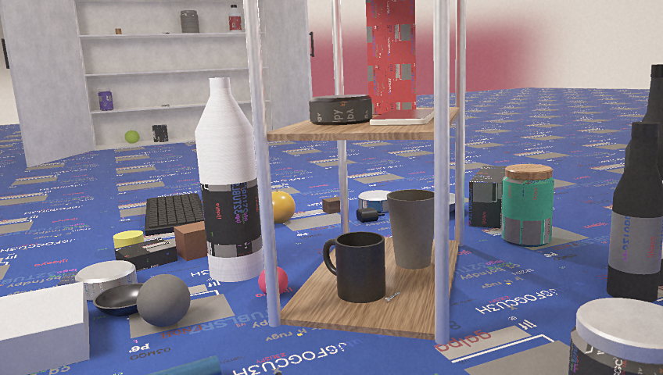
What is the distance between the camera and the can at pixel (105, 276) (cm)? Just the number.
76.0
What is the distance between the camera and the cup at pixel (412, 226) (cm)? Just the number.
78.1
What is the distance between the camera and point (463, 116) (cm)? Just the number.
87.1
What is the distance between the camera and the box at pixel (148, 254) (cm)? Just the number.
88.0
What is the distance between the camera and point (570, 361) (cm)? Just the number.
40.1
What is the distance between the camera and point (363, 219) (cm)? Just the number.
107.9
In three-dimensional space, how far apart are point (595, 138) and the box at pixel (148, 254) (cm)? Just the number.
185.0
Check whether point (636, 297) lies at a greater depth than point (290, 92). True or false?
false
